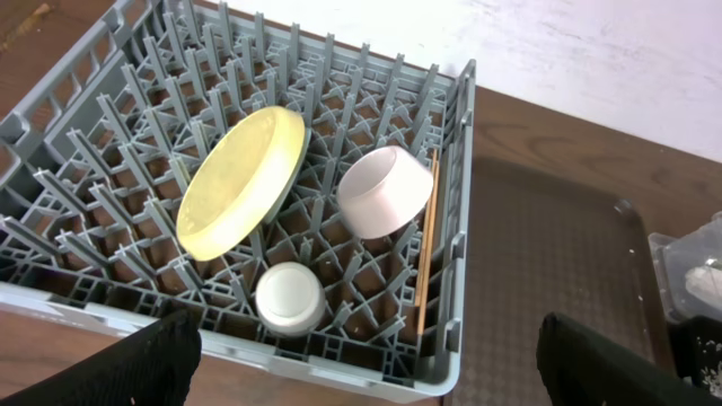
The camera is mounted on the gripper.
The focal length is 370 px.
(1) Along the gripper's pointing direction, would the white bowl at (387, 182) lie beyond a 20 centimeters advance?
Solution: Yep
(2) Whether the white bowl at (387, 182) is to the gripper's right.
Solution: Yep
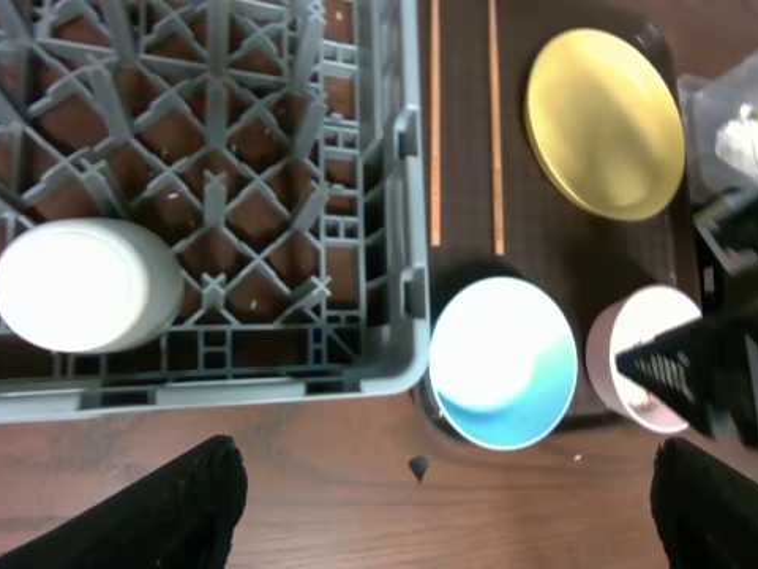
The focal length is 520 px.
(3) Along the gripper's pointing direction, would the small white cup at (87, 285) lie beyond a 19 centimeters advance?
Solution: Nope
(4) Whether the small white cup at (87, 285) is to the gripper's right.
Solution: Nope
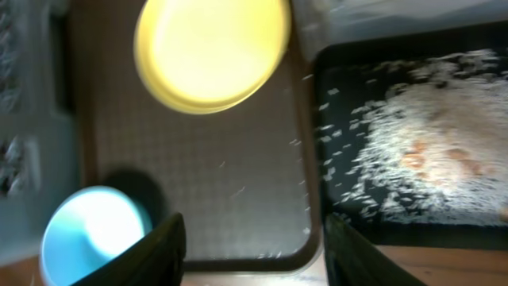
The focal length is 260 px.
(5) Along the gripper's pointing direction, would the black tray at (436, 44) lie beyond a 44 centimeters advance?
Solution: Nope
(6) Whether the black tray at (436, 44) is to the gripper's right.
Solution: Yep
